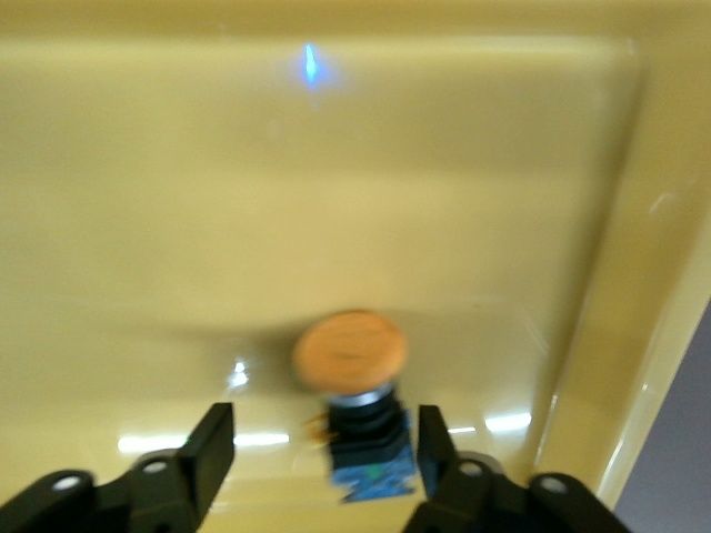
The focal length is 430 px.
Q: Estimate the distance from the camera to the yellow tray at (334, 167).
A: The yellow tray at (334, 167) sits 5.6 in from the camera.
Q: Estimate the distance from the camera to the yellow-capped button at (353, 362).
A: The yellow-capped button at (353, 362) sits 6.1 in from the camera.
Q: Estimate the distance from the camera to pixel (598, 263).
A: Pixel (598, 263) sits 6.5 in from the camera.
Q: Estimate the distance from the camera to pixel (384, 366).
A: Pixel (384, 366) sits 6.0 in from the camera.
